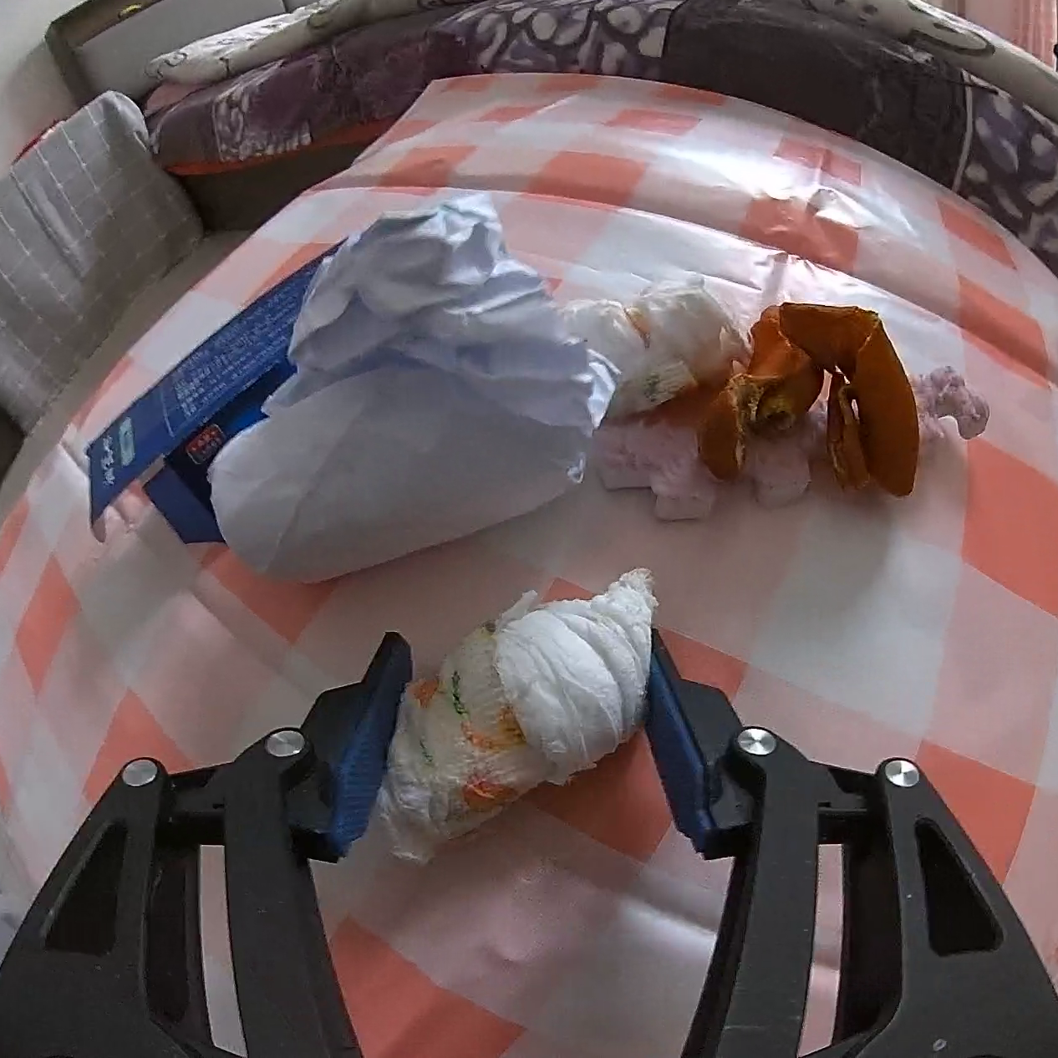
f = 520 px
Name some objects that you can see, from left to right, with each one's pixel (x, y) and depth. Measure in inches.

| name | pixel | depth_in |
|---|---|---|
| blue cardboard box | [168, 439] | 5.6 |
| dried orange peel | [780, 383] | 4.9 |
| dried orange peel | [873, 433] | 4.7 |

